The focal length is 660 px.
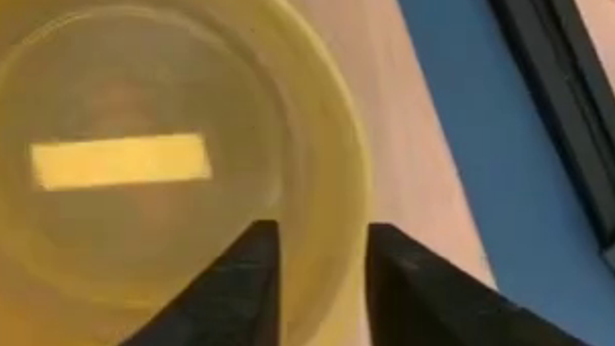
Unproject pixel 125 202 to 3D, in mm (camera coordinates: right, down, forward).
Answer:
(-45, 7, 161)

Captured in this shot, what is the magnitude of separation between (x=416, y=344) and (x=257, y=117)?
0.288ft

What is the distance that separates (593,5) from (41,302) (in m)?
0.197

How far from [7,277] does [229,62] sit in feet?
0.237

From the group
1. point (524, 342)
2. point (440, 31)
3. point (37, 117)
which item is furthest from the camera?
point (440, 31)

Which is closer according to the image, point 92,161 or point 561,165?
point 92,161

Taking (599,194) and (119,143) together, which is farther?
(599,194)

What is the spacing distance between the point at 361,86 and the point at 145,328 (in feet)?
0.430

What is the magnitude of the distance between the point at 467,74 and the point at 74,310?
0.150 metres

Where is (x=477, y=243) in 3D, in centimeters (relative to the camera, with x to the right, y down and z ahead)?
(5.2, 2.1, 21.0)

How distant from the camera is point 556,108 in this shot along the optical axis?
0.232 meters

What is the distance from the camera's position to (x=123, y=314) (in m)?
0.164

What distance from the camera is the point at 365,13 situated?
18.3 cm

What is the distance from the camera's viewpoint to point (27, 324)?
0.479 ft

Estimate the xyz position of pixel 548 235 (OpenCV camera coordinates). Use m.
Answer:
(0.088, 0.023, 0.253)

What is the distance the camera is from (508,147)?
242 mm

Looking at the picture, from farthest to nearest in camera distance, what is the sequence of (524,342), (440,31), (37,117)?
(440,31) → (37,117) → (524,342)

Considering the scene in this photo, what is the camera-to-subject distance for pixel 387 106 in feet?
0.633

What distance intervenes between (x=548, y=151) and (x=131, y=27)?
0.525ft

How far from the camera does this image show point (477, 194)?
24.6 centimetres

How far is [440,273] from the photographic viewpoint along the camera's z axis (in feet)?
0.283

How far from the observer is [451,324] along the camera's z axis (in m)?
0.073

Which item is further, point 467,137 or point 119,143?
point 467,137
